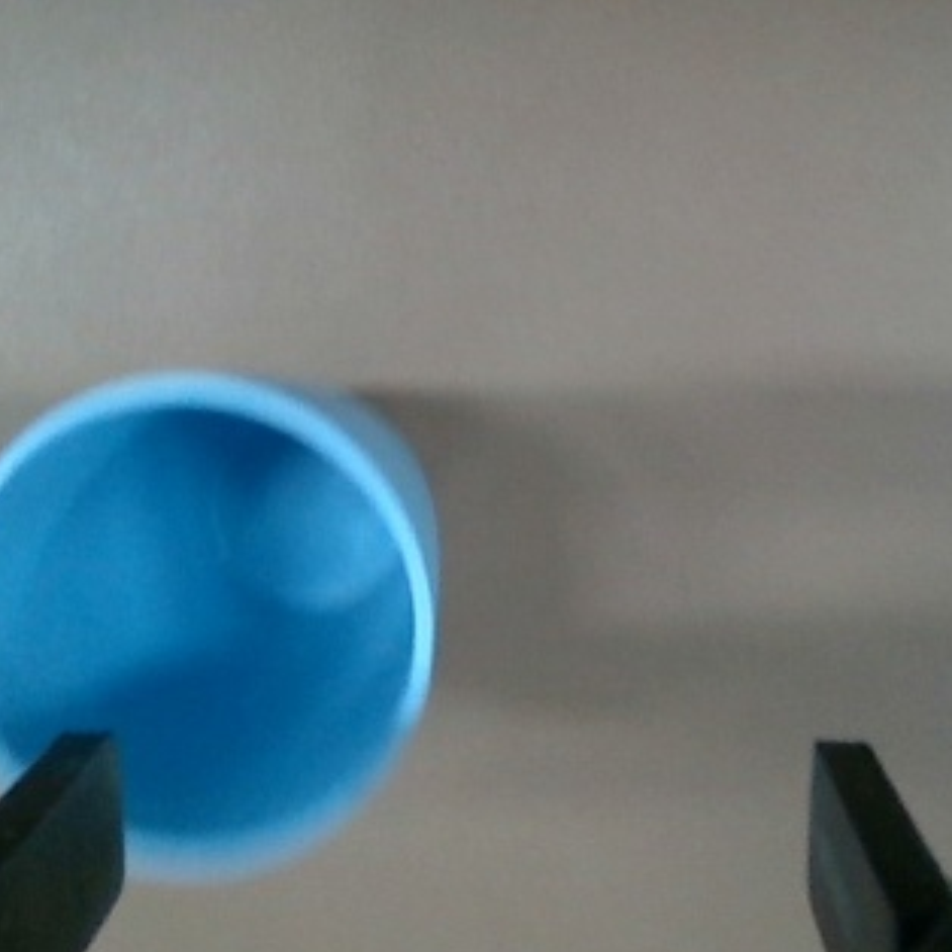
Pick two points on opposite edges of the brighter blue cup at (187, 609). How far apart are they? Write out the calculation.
True size ≈ 8.1 cm
Opposite edges: (187, 374), (187, 877)
Size in pixels = 877 − 374 = 503 px
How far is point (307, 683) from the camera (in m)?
0.251
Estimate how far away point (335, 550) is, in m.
0.286
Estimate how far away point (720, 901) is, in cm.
29.8
